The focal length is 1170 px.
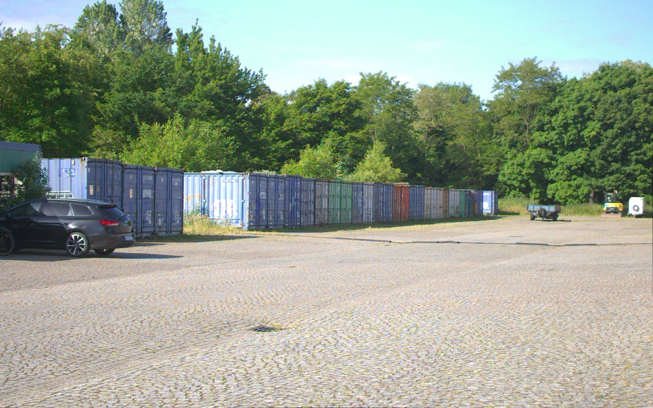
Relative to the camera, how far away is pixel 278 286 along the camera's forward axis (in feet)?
68.9

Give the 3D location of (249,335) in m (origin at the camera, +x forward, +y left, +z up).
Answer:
(14.32, 0.92, -1.65)

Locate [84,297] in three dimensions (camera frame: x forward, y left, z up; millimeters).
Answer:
(18174, 3737, -1515)

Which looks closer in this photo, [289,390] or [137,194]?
[289,390]

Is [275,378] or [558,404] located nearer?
[558,404]

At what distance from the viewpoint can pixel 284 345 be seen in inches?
511

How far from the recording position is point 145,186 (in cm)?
4047

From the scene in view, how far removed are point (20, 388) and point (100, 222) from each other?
19.4 meters

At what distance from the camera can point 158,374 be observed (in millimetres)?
10634

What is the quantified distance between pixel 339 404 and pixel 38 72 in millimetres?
67775

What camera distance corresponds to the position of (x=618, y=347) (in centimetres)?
1207

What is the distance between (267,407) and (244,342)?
15.8 ft

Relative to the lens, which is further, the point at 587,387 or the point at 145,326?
the point at 145,326

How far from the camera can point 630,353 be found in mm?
11589

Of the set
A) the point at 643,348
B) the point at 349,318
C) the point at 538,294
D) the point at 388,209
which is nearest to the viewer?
the point at 643,348

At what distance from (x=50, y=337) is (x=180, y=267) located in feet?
46.0

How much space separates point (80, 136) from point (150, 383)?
218 ft

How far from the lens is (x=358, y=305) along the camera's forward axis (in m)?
18.2

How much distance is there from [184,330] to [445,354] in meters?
3.60

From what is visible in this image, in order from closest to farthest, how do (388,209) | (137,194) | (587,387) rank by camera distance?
1. (587,387)
2. (137,194)
3. (388,209)

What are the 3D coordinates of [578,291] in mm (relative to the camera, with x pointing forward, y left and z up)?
(20055, -4374, -1568)

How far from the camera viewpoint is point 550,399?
29.2 feet

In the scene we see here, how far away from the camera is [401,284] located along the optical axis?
22.4m
